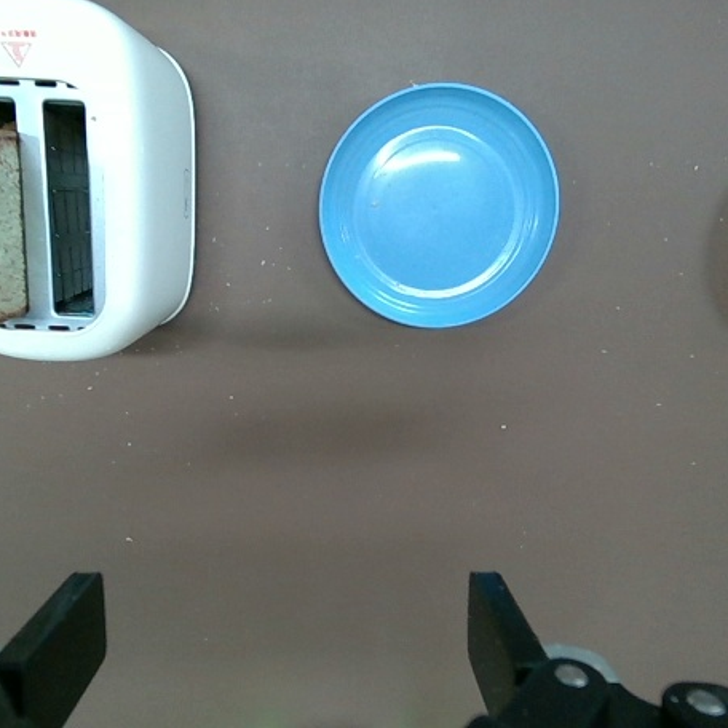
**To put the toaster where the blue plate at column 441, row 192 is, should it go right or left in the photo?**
right

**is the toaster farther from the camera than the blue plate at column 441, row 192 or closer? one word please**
closer

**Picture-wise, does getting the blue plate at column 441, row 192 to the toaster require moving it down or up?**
up

